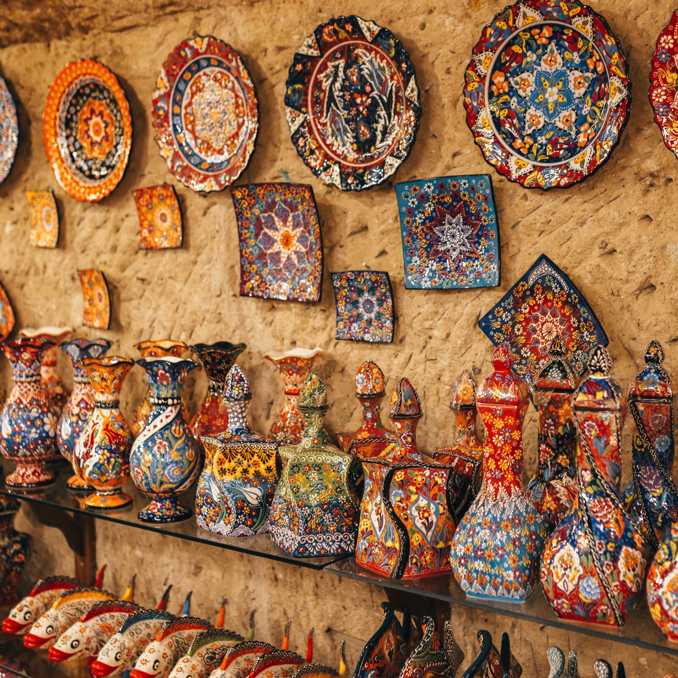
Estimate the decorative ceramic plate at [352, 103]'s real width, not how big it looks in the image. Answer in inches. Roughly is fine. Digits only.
10
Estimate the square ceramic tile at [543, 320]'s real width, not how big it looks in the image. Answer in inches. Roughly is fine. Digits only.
6
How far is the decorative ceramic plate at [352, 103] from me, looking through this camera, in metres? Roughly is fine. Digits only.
1.51
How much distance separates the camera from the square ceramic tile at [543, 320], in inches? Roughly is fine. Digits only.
54
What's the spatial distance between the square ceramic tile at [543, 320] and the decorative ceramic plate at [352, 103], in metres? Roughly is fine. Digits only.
0.45
